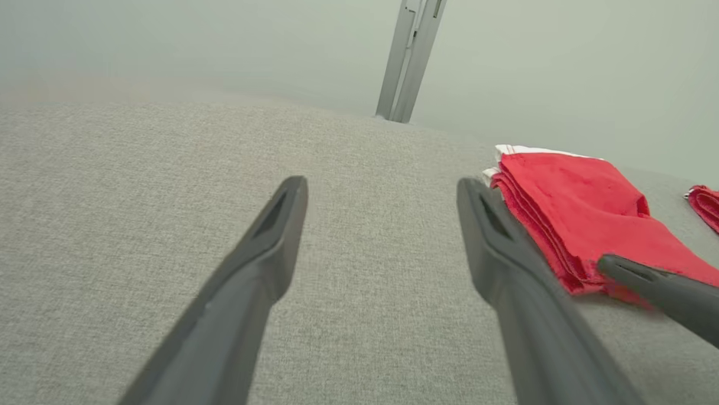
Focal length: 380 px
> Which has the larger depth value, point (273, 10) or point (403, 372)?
point (273, 10)
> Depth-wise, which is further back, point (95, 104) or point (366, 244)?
point (95, 104)
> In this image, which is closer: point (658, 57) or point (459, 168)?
point (459, 168)
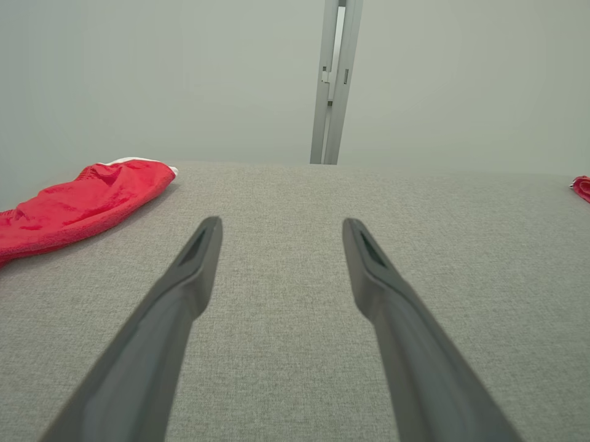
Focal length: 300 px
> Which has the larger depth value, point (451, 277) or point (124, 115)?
point (124, 115)
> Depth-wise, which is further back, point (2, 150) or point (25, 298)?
point (2, 150)
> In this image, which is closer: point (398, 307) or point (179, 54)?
point (398, 307)
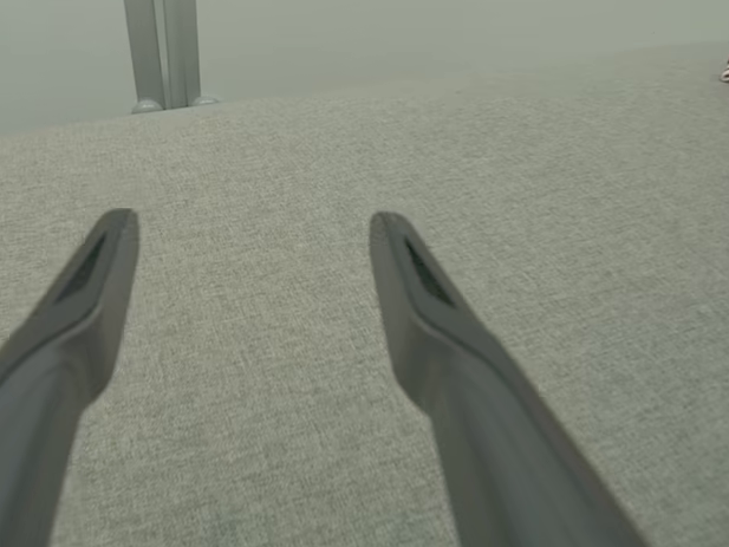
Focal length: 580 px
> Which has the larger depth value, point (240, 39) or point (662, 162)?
point (240, 39)
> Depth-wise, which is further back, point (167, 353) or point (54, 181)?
point (54, 181)
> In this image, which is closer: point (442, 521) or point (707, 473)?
point (442, 521)
